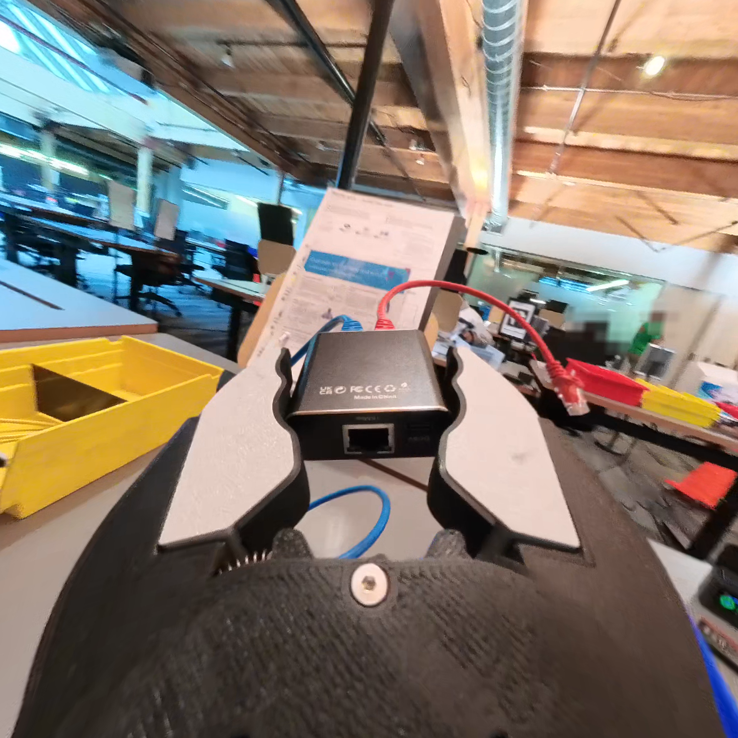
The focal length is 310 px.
### Estimate the real-world distance between the spot at pixel 537,56 and the small black switch @ 365,379. Give it in m. No need to be exact. Return JSON.
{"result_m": 4.6}

### Compared to the spot at pixel 709,15, how much farther from the lens is the spot at pixel 537,56 (m)? No need to be exact. Return JSON.
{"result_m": 1.0}

### Is the small black switch @ 365,379 less than 0.043 m out from the lens? Return JSON.
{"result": false}

### The spot at pixel 411,19 vs the spot at pixel 656,182: is the first one farther from the camera? Return JSON.
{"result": false}

### Which one is deeper in the image, the spot at pixel 412,398 or the spot at pixel 404,89? Return JSON.
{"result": "spot at pixel 404,89"}

### Can you tell if the spot at pixel 283,441 is more than 0.19 m away from the camera? Return JSON.
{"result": false}

